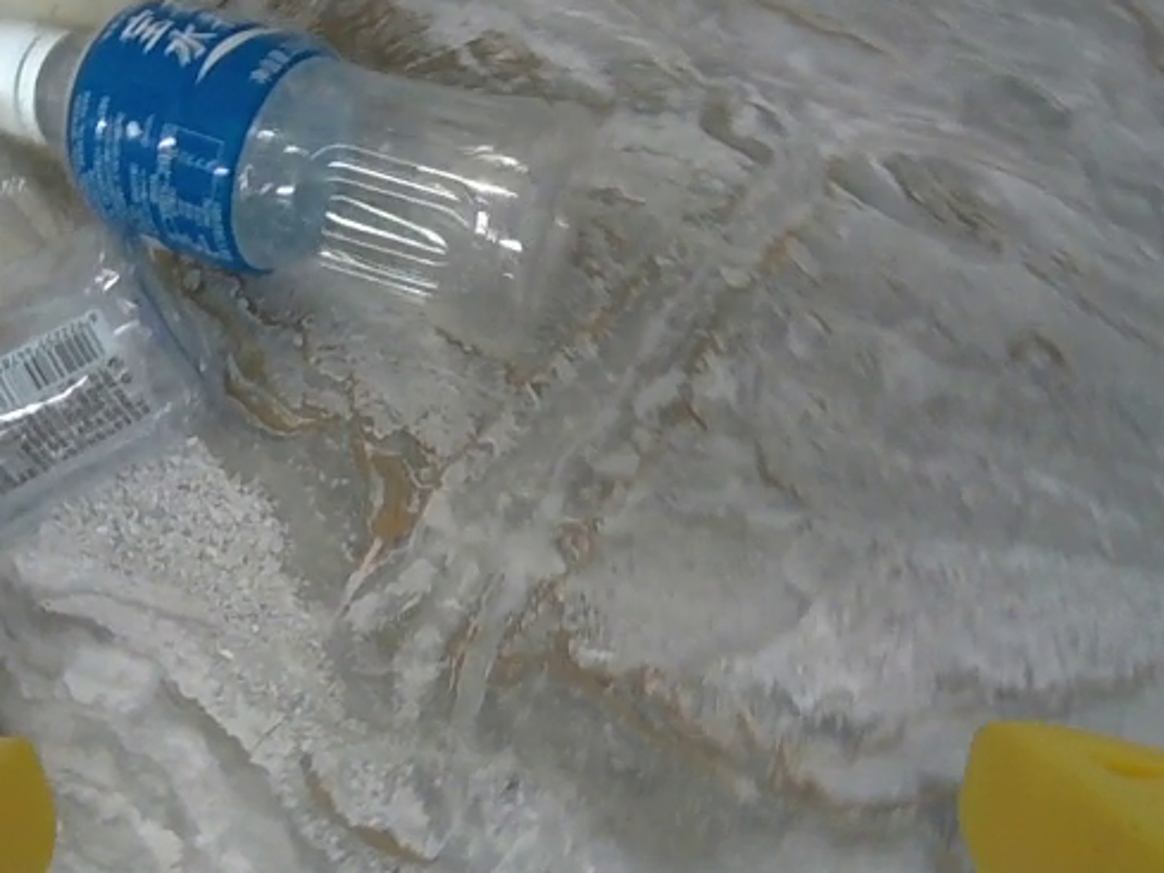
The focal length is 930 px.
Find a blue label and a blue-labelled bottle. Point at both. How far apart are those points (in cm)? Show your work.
Blue label: pixel (177, 77), depth ≈ 21.2 cm
Blue-labelled bottle: pixel (220, 136), depth ≈ 20.9 cm
Offset in the image plane ≈ 1.8 cm
Depth offset = 21.2 - 20.9 = 0.3 cm
Straight-line distance = √(offset in the image plane² + depth offset²) = √(1.8² + 0.3²) = 1.8 cm
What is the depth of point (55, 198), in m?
0.269
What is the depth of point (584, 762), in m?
0.227
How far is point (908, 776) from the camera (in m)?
0.223
